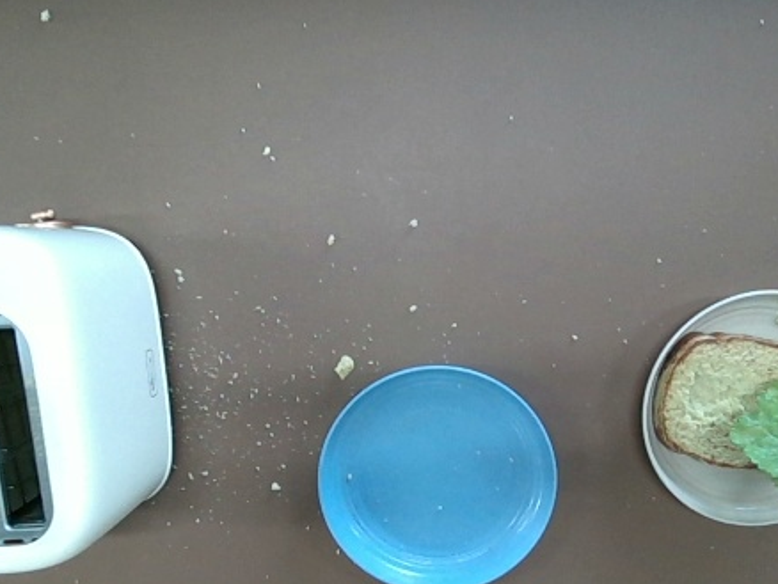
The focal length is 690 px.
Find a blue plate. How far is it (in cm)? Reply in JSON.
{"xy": [436, 458], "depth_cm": 58.4}
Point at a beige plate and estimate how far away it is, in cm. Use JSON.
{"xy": [741, 497], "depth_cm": 58.4}
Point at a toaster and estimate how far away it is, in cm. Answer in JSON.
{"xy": [41, 307], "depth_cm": 41.1}
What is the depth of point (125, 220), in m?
0.560
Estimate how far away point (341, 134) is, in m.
0.548
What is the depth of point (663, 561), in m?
0.602
